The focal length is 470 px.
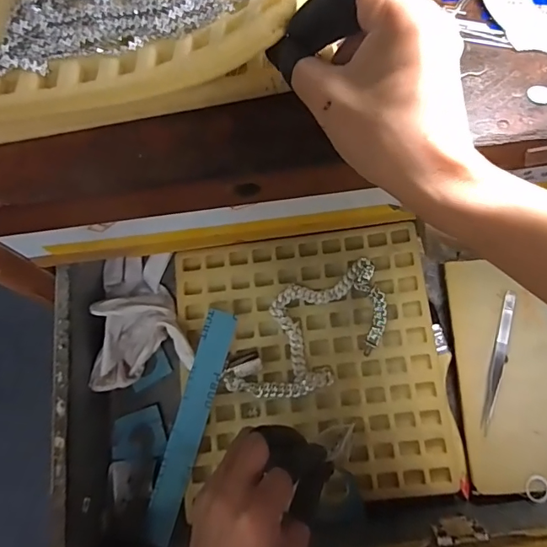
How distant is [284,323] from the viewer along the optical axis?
0.509 metres

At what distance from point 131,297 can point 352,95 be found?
35.5 cm

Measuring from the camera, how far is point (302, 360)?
0.506 m

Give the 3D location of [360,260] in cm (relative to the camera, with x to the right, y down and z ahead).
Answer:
(9.3, -1.8, 49.7)

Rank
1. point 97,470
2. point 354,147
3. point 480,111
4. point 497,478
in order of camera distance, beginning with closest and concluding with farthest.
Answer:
point 354,147 < point 480,111 < point 497,478 < point 97,470

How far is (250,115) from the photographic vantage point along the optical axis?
0.294 m

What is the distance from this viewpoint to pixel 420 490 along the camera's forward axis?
48.2 cm

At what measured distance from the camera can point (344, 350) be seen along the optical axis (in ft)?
1.642

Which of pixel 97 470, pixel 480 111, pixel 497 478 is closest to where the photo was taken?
pixel 480 111

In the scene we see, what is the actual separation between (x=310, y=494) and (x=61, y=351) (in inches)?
9.82

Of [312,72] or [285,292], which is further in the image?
[285,292]

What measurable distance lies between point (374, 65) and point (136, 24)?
165 millimetres

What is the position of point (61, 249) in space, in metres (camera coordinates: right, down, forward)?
(-0.179, -0.025, 0.426)

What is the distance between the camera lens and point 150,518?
0.504m

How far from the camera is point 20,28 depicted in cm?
28.9

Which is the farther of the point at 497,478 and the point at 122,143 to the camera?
the point at 497,478

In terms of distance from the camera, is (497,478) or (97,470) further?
(97,470)

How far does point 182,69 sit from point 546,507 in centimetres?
47.9

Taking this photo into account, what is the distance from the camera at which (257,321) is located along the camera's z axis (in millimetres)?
516

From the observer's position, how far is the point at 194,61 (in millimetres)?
270

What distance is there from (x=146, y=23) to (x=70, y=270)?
0.268m

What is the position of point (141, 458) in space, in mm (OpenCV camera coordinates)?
(-130, 177, 536)

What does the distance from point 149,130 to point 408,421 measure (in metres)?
0.371
